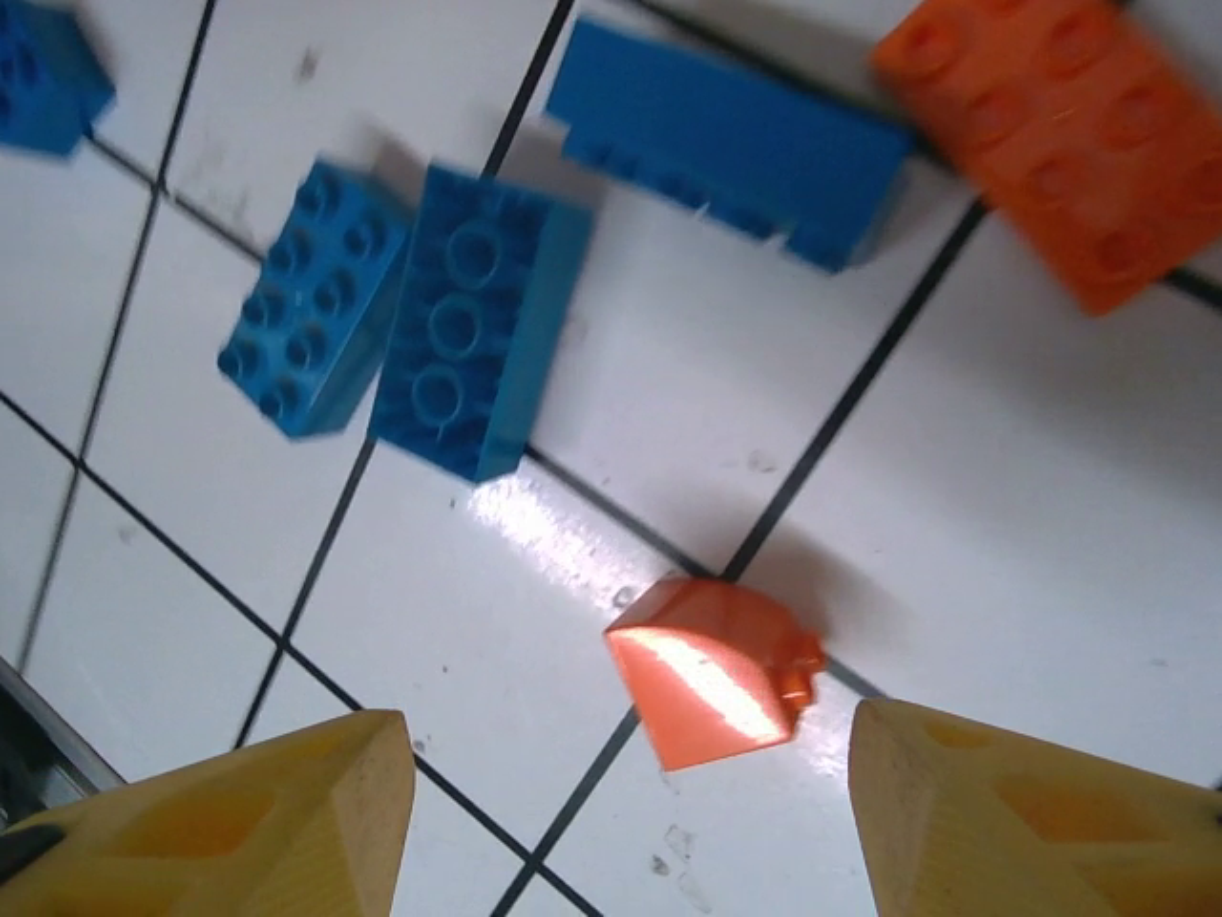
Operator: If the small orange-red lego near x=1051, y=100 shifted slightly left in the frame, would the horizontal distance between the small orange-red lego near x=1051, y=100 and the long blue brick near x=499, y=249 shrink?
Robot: Yes.
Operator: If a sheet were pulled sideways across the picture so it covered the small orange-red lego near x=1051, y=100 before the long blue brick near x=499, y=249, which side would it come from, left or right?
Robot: Right.
